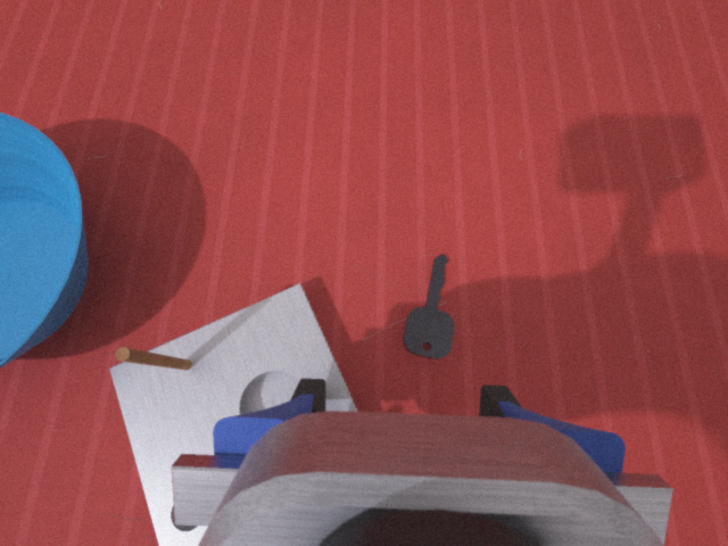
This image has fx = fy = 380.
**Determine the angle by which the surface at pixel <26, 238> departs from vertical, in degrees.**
90°.

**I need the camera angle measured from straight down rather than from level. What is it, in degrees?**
17°.

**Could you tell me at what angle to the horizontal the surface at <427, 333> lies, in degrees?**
0°.

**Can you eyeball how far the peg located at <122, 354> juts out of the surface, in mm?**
47 mm.

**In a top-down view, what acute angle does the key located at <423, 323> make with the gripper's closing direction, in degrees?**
79°.

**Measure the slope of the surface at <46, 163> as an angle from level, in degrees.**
59°.

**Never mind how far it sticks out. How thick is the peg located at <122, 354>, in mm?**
4 mm.

